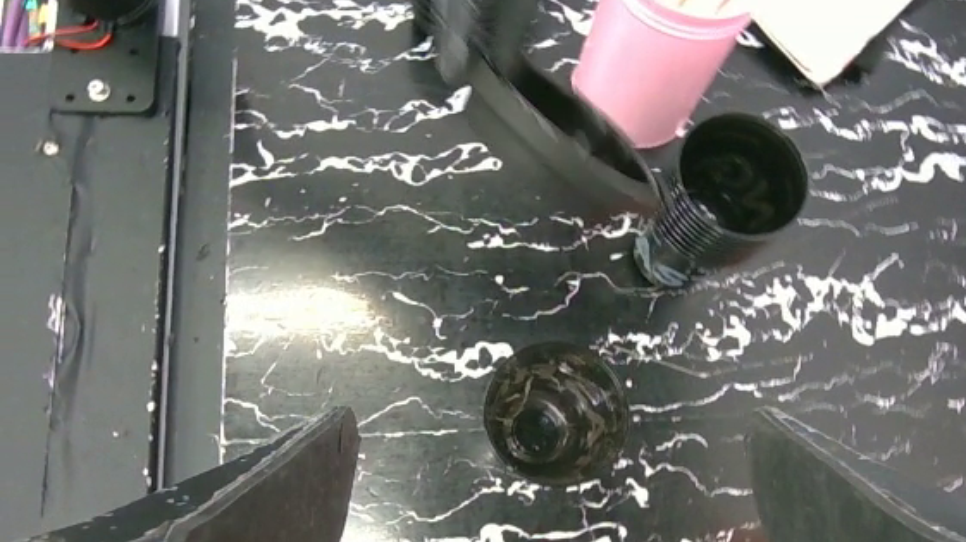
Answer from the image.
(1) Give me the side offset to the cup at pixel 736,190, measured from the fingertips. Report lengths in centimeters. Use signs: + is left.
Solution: -12.7
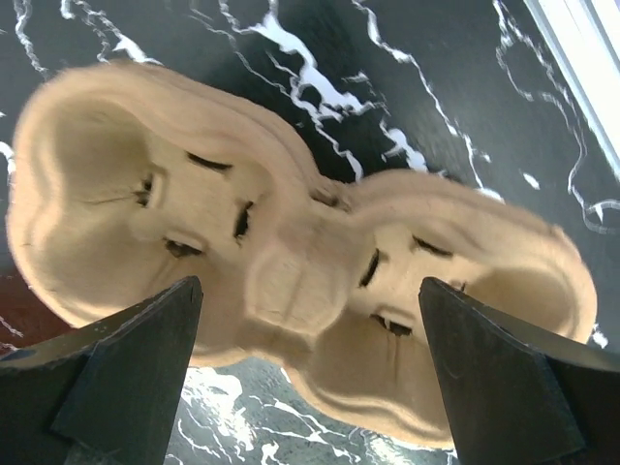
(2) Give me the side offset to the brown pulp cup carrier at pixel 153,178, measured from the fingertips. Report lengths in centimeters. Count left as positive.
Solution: +7.2
